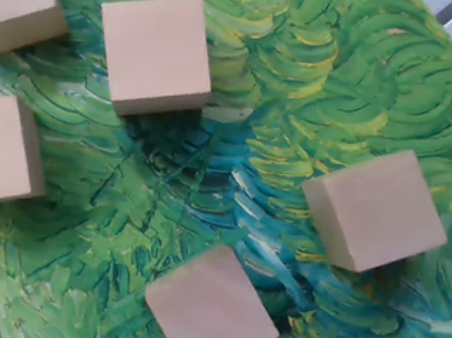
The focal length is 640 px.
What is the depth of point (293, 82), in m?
0.44
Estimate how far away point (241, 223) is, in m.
0.44
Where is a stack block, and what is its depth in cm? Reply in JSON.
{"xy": [156, 44], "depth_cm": 38.0}
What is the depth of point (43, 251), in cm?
42.8
